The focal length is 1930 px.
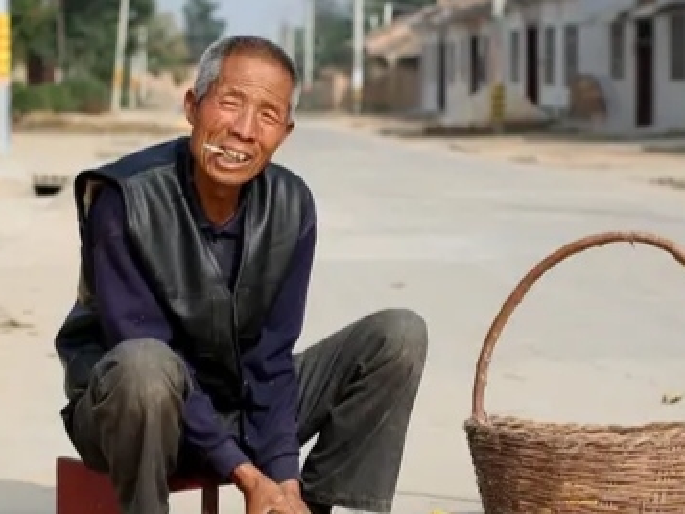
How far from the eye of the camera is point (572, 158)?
30.8 metres

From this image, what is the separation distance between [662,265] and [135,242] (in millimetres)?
8961

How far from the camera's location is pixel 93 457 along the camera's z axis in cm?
473

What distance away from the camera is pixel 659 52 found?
141ft

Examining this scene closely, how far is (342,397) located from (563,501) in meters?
0.62

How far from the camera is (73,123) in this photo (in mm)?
50362

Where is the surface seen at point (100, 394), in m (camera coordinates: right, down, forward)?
(-0.56, 0.32, 4.47)

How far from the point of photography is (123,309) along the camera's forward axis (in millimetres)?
4566

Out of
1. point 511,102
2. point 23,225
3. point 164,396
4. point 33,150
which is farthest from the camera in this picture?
point 511,102

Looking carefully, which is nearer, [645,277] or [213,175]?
[213,175]

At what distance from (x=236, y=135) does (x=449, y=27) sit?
6596 cm

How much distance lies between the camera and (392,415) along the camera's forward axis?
490 cm

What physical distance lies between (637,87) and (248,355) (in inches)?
1610

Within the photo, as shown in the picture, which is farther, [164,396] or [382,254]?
[382,254]

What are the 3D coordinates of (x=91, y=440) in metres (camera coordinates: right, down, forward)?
(-0.61, 0.44, 4.64)

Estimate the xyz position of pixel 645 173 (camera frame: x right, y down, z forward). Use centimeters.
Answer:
(399, -110, 2568)

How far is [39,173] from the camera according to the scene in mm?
24772

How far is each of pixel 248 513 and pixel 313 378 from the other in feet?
2.08

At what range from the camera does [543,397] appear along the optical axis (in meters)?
7.99

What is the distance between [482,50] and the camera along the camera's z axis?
64610mm

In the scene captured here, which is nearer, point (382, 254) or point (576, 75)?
point (382, 254)

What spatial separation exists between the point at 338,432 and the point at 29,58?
67.7 m

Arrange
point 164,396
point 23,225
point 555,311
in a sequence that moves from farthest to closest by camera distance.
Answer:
point 23,225
point 555,311
point 164,396
